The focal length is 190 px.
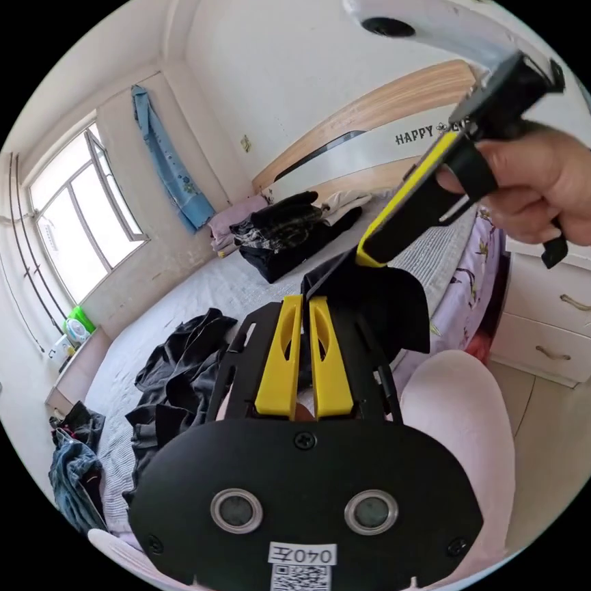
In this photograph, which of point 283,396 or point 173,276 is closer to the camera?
point 283,396

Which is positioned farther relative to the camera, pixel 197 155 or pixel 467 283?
pixel 197 155

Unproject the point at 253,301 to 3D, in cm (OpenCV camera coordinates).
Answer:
(-16.9, 2.5, 76.9)

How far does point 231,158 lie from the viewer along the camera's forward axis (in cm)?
213.5

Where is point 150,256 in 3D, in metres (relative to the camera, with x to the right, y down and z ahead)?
(-1.898, -0.486, 2.081)

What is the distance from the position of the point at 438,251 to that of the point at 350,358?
0.549m

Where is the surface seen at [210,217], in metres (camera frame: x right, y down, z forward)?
(-1.092, -0.968, 2.184)

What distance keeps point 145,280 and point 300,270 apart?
94.03 inches

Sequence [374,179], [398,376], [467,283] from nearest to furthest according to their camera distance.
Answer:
[398,376]
[467,283]
[374,179]

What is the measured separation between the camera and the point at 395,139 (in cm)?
68.5

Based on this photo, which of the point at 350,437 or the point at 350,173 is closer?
the point at 350,437

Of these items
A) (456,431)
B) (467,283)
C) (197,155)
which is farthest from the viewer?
(197,155)

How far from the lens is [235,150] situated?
2.105 metres

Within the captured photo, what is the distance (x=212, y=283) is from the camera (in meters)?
1.389

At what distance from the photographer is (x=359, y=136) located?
0.828 meters

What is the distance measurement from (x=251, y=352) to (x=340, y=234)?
93.9 cm

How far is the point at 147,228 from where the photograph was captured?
6.456 feet

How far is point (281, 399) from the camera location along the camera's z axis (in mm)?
64

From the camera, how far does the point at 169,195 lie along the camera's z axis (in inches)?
76.60

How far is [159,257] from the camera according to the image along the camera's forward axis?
2142 millimetres

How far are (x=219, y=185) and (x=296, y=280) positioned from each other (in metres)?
2.286

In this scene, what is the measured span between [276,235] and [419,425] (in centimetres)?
77.3

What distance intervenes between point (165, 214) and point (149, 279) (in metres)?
0.865
